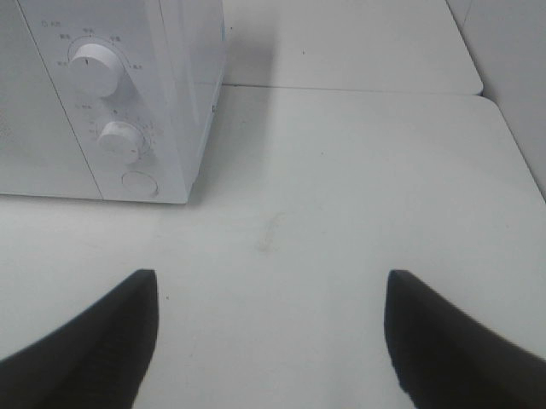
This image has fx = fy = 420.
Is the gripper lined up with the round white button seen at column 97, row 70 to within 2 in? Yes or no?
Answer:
No
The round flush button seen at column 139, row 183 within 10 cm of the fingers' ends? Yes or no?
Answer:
No
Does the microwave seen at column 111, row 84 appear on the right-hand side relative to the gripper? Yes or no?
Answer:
No
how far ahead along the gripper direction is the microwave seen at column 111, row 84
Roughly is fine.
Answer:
24 cm
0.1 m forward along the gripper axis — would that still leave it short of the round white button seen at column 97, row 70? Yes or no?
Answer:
Yes
